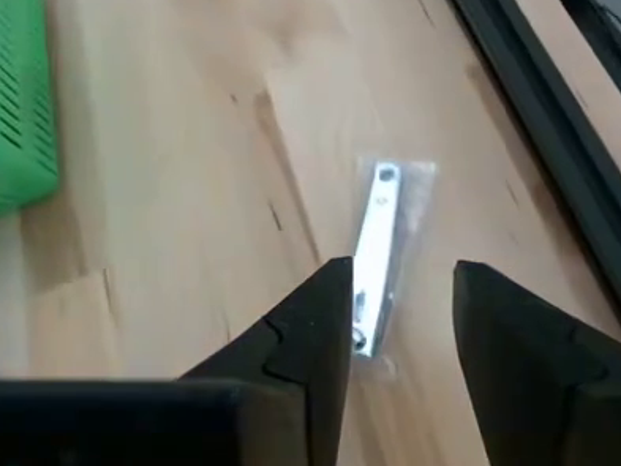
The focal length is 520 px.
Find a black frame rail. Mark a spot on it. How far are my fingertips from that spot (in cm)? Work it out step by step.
Where the fingertips would meet: pixel (403, 275), depth ≈ 10.9 cm
Black frame rail: pixel (560, 157), depth ≈ 19.5 cm
Ahead = object depth - fingertip depth = 19.5 - 10.9 = 8.6 cm
Right of the fingertips ≈ 6.8 cm
Down from the fingertips ≈ -3.0 cm
Straight-line distance = √(ahead² + right² + down²) = √(8.6² + 6.8² + (-3.0)²) = 11.4 cm
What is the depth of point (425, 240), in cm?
20.6
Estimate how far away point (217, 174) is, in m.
0.234
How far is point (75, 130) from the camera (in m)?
0.256
